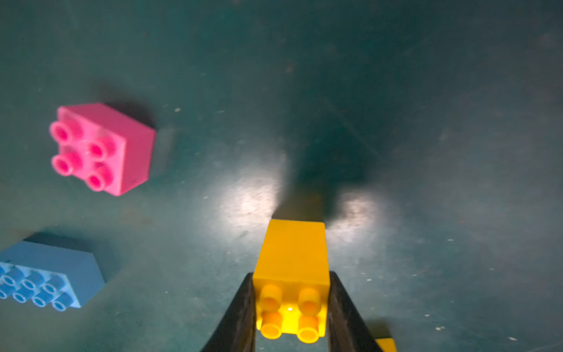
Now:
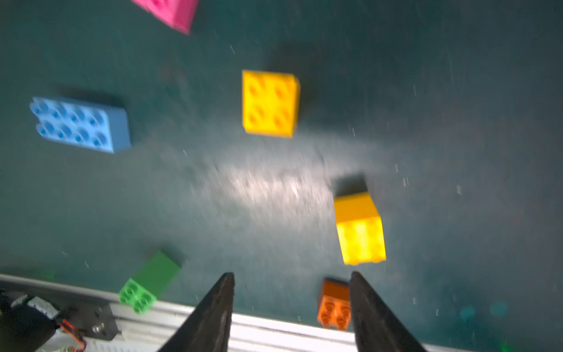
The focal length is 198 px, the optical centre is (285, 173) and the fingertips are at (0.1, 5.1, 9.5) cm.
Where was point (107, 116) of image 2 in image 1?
[67, 277]
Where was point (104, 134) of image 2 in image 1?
[68, 293]
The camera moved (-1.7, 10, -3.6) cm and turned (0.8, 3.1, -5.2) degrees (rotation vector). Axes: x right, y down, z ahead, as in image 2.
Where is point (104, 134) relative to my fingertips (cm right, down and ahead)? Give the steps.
In image 1: (68, 293)
Lens distortion: small
Corrected for the turn = (68, 293) rotated by (-0.8, -3.1, 5.2) degrees = (30, 283)
Disparity in y = 283 - 134 = 149 px
Pixels from centre = 283 - 173 = 110 px
Depth = (focal length × move down - pixels from centre × move ahead) / disparity = (198 × 10 - 110 × (-3.6)) / 149 = (1980 - (-396)) / 149 = 2376 / 149 = 15.9 cm
Right of the camera ≈ -14.7 cm
Down from the camera ≈ -2.9 cm
Offset = (right, down, depth) - fingertips = (-14.7, -2.9, 15.9) - (0.1, 5.1, 9.5) = (-14.8, -8.0, 6.4) cm
Between the fingers? no
